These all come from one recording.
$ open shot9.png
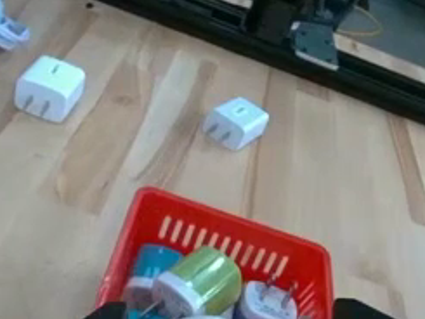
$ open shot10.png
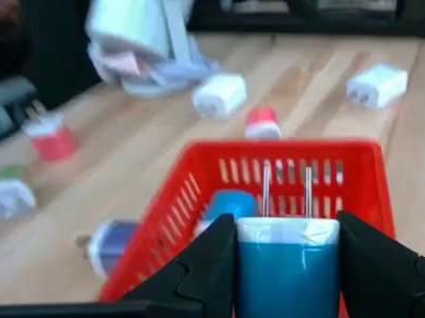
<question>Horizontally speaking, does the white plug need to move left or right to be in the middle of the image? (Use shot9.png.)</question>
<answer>Right.</answer>
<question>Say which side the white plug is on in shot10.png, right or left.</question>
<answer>Right.</answer>
